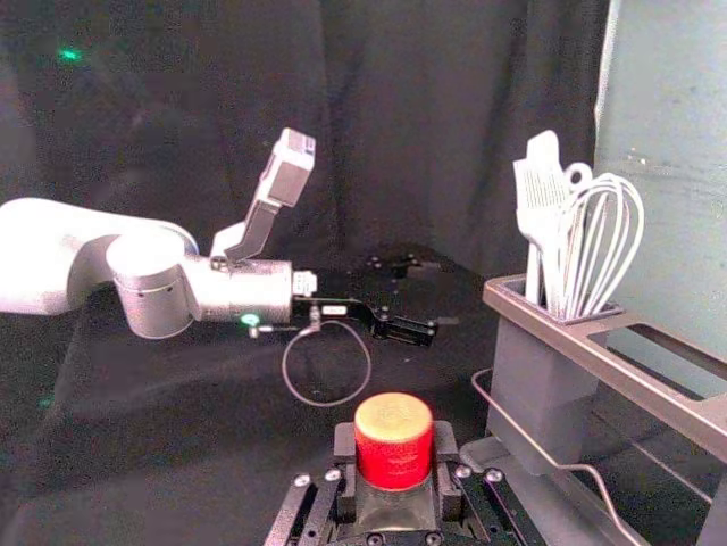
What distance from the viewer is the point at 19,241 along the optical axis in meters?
0.34

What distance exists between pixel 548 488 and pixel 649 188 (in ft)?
2.09

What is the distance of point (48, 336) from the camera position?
23.20 inches

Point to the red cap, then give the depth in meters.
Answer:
[394, 445], 0.127 meters

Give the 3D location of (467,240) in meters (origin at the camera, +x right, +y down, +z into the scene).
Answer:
(0.215, -0.069, 0.921)

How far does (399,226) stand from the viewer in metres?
0.88

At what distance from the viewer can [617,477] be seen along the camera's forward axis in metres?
0.36

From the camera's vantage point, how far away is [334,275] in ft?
1.38

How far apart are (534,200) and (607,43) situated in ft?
2.26

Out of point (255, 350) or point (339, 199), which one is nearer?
point (255, 350)

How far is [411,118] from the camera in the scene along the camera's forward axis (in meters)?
0.80

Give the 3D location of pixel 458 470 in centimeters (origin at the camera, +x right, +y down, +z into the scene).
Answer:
(2.8, 5.7, 13.0)

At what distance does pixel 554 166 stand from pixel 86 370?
51.0 cm

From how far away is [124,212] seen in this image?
736mm

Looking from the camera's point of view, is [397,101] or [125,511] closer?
[125,511]

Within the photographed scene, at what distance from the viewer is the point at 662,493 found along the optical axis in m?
0.35

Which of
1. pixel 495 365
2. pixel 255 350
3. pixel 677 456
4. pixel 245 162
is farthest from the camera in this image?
pixel 245 162

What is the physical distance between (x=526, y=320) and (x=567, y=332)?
2.8cm
